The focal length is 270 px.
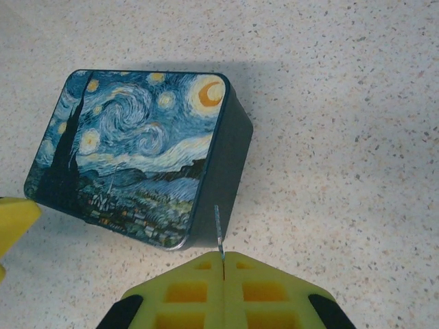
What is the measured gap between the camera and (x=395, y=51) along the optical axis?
0.23 m

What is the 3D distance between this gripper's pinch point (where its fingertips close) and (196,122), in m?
0.12

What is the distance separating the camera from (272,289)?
72 millimetres

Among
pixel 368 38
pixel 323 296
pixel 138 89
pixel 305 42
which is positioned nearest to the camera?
pixel 323 296

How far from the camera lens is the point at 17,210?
223 millimetres

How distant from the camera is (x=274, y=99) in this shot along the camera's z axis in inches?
10.04

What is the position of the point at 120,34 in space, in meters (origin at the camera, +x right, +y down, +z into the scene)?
(-0.138, -0.184, 0.367)

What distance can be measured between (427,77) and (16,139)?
0.50 meters

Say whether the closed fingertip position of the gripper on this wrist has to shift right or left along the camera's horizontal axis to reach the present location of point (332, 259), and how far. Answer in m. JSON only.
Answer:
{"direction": "right", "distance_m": 0.083}

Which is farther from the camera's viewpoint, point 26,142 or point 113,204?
point 26,142

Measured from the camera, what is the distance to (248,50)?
28.2cm

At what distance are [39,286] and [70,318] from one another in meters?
0.06

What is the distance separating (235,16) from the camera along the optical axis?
0.985 feet

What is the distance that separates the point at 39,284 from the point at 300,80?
354 millimetres

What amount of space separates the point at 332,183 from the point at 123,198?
0.532ft

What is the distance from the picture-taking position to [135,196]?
0.626ft

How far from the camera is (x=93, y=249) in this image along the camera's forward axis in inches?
11.16

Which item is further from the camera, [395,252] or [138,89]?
[138,89]

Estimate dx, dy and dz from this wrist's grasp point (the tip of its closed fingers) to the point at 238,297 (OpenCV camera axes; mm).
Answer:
(3, -4, -30)

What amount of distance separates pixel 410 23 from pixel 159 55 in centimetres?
25.7

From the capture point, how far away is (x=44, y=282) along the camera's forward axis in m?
0.30

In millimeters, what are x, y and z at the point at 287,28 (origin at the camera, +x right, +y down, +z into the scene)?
(68, -142, 272)

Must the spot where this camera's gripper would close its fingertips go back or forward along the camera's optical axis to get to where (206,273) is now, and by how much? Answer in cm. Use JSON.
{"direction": "back", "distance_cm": 1.8}

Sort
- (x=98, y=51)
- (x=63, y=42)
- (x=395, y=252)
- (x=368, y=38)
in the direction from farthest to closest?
(x=63, y=42) → (x=98, y=51) → (x=368, y=38) → (x=395, y=252)

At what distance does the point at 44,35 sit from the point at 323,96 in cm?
45.5

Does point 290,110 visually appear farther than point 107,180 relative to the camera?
Yes

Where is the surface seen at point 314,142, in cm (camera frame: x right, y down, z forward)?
(8.1, -2.2, 23.1)
